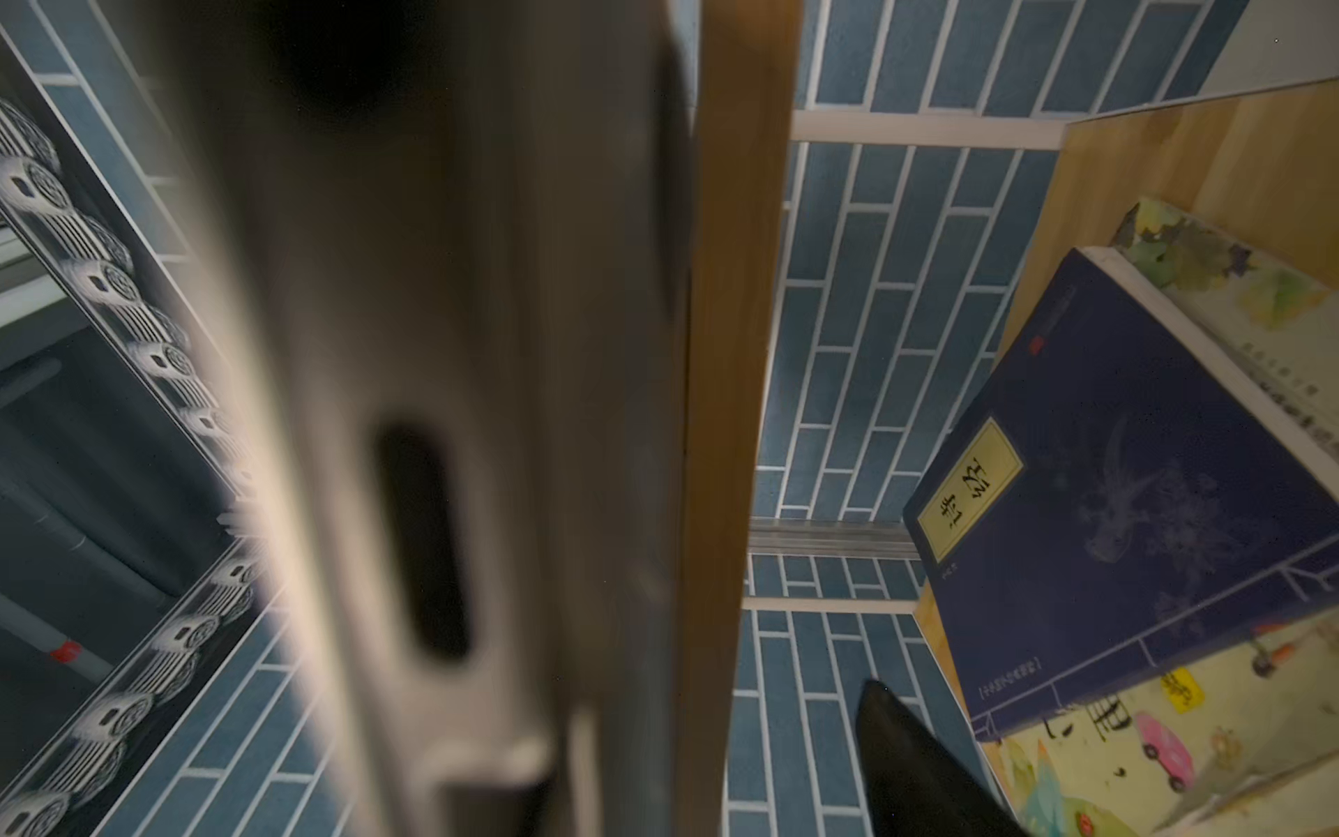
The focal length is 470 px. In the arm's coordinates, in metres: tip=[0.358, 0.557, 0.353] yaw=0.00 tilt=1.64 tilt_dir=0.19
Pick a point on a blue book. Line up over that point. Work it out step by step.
Blue book: pixel (1123, 510)
Where the gripper would land: right of the image
Gap right in the image ~ 0.089 m (measured in the arm's xy plane; from this camera angle, the point appears left of the landing spot)
Gap up in the image ~ 0.028 m
Image right, in the arm's axes = (cos(yaw), sin(yaw)) = (cos(0.00), sin(0.00)) = (1.000, 0.000)
Image up, in the arm's axes = (-sin(yaw), cos(yaw)) = (0.000, 1.000)
Move = gap right * image right + gap up * image up = 0.089 * (1.000, 0.000) + 0.028 * (0.000, 1.000) = (0.089, 0.028) m
Goal = tip + move = (0.358, 0.557) + (0.089, 0.028) = (0.447, 0.585) m
Length of the move = sqrt(0.089**2 + 0.028**2) = 0.093 m
Already lined up (within 0.02 m)? 0.093 >= 0.02, so no
